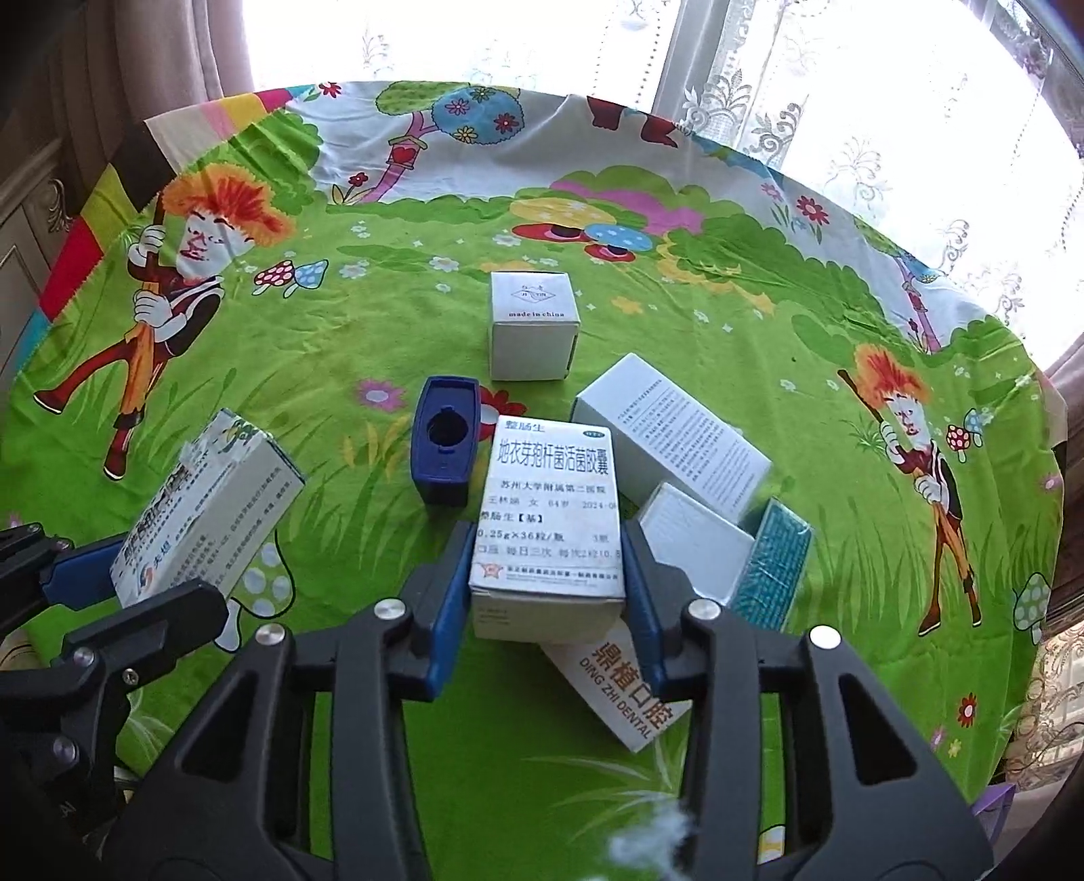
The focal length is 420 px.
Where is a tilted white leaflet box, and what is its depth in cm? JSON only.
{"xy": [668, 441], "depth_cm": 16.1}
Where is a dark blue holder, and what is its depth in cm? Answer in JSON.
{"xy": [444, 451], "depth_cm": 15.9}
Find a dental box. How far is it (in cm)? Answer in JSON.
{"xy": [620, 685], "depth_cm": 12.6}
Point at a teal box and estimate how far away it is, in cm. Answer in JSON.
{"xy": [773, 566], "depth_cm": 14.6}
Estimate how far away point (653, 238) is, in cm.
31.8
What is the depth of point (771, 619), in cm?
13.3
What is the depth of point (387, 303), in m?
0.233
